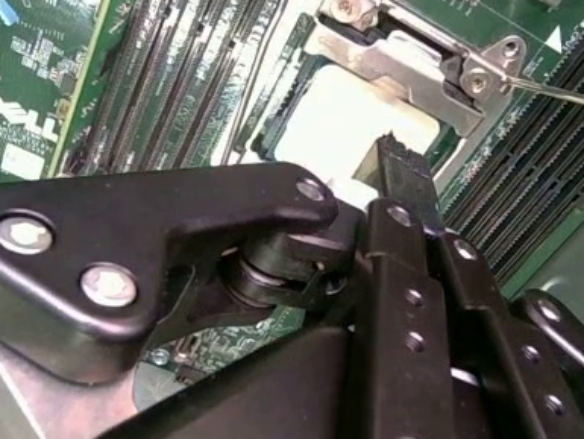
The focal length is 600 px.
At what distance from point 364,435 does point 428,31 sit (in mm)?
134

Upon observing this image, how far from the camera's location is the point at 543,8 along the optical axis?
0.170m

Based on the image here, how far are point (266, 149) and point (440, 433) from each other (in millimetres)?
148

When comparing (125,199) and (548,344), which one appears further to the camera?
(548,344)

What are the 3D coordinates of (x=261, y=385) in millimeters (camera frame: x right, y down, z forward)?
(-4, 20, 74)

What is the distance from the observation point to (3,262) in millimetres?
69

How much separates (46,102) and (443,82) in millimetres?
128

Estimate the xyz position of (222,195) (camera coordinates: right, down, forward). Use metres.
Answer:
(-0.011, -0.004, 0.101)

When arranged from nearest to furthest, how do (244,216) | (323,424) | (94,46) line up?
(323,424)
(244,216)
(94,46)

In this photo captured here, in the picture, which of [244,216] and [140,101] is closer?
[244,216]

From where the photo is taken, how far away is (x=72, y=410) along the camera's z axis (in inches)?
2.75

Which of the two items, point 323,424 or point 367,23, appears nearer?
point 323,424

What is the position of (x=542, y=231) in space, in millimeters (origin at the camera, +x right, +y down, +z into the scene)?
(91, 4, 212)

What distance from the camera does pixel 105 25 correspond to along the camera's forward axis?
0.155m

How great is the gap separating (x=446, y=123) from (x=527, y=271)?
7.3 centimetres

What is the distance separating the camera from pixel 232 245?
109 mm

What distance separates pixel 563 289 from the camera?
20.9 cm

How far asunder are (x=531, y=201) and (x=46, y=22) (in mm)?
168

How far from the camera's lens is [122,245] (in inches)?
3.15

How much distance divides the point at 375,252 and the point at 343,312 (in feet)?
0.038

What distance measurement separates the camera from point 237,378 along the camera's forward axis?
2.90 inches

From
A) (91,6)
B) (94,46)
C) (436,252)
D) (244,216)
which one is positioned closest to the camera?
(244,216)

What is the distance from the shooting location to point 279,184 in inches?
4.46
